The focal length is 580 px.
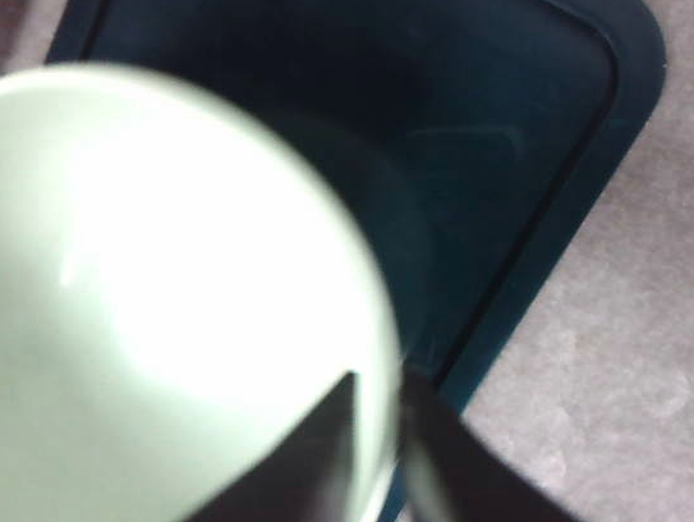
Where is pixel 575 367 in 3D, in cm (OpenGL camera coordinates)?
(6.8, -3.2, -16.9)

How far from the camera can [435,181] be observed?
16.4 cm

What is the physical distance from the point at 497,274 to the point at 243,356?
0.077 metres

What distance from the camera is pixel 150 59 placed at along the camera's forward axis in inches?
6.82

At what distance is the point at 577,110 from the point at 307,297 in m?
0.088

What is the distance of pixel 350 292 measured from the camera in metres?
0.114

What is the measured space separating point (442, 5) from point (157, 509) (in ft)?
0.520

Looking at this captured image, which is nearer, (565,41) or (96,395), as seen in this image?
(565,41)

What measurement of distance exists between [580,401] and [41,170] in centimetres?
16.1

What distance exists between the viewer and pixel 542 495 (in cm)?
7.6

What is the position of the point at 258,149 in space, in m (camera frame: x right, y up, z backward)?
(-0.017, 0.021, -0.111)

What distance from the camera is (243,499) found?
0.077 meters

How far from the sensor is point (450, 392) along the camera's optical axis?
0.572 feet

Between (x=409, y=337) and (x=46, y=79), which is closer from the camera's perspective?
(x=46, y=79)

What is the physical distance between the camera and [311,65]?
16.5cm

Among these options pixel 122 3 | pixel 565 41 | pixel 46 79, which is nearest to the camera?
pixel 46 79

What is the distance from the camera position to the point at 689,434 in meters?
0.166

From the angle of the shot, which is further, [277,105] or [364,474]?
[277,105]

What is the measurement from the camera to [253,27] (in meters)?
0.166

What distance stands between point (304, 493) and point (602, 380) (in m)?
0.121

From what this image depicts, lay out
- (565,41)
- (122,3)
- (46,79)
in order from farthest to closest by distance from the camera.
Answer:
(122,3) > (565,41) > (46,79)

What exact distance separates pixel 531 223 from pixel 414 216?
0.033 m

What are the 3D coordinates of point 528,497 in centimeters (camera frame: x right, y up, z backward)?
(2.4, -3.1, -7.6)
